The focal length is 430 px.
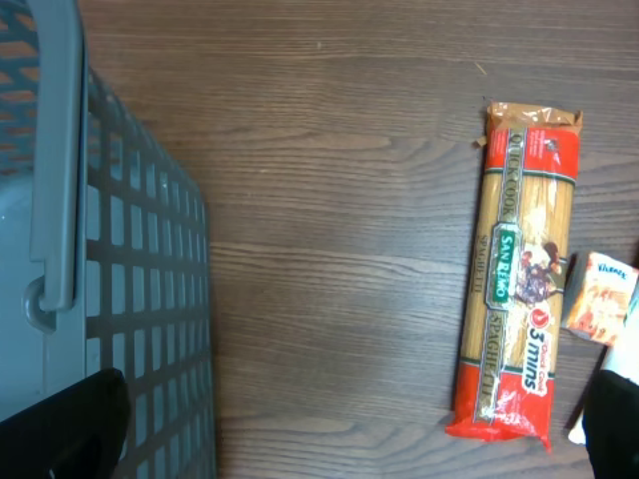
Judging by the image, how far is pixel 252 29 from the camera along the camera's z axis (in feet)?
1.557

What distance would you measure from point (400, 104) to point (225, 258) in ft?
0.786

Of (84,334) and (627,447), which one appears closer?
(627,447)

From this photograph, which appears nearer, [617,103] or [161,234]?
[161,234]

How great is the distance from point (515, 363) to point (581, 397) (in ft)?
0.299

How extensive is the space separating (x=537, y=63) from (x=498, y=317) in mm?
269

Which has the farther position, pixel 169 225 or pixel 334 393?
pixel 334 393

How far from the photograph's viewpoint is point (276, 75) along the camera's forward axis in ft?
1.524

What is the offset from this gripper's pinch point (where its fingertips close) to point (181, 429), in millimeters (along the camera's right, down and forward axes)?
(-104, 102, 221)

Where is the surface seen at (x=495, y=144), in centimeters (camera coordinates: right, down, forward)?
(17.0, -9.2, 40.5)

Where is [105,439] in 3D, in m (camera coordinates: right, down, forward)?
(-0.042, 0.040, 0.088)

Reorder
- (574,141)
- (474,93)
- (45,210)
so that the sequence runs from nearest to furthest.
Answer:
(45,210)
(574,141)
(474,93)

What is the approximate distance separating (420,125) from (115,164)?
0.993ft

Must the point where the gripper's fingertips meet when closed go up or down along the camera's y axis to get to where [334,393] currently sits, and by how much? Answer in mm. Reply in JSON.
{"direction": "down", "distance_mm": 115}

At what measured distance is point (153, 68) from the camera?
0.482 m

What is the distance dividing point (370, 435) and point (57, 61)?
0.380 meters

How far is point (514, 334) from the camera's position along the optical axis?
36.9 cm

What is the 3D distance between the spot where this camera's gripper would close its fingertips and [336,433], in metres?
0.353

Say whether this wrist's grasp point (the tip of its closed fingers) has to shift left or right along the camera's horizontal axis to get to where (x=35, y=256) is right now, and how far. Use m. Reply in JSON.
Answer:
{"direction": "left", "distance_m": 0.110}

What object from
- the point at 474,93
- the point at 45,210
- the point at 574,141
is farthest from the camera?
the point at 474,93

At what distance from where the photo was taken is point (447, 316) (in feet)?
1.356

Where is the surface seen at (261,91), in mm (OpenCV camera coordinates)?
(-60, -157, 464)

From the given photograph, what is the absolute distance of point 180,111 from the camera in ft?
1.549

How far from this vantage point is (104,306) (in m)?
0.212

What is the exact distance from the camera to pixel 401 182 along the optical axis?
1.426 feet

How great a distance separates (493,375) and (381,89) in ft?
0.988

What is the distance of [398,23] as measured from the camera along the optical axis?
17.96 inches
